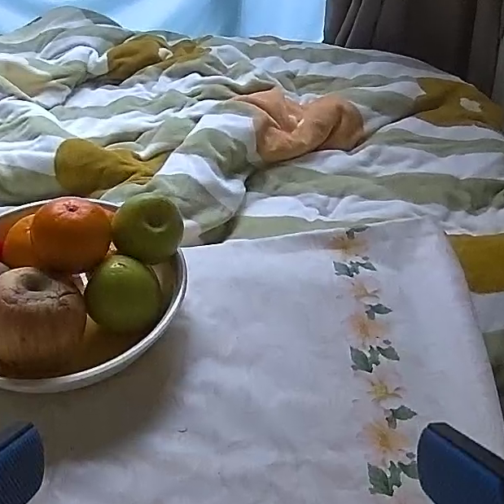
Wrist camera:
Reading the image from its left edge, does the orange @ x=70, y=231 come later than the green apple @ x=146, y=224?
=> no
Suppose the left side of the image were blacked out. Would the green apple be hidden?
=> yes
